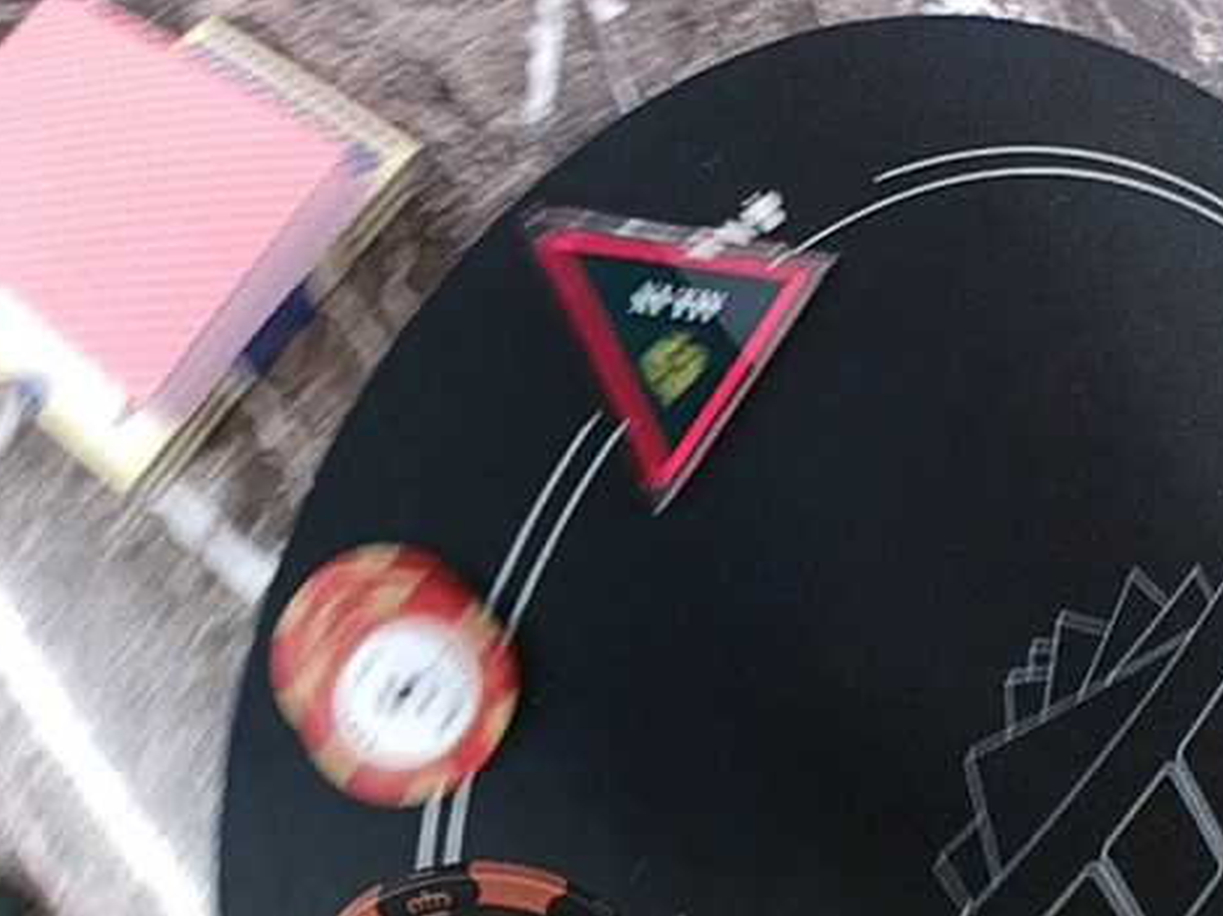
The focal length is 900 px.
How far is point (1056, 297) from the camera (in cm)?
19.8
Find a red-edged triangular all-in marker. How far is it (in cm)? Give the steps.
Position in the image: (681, 321)
Edges: (535, 240), (748, 385)
Span in pixels = √((748 − 535)² + (385 − 240)²) = 258 px
Actual span ≈ 5.6 cm
Distance from the camera = focal length × actual span ÷ span in pixels = 900 × 5.6 ÷ 258 = 19.5 cm
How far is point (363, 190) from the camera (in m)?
0.17
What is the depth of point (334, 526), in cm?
18.6
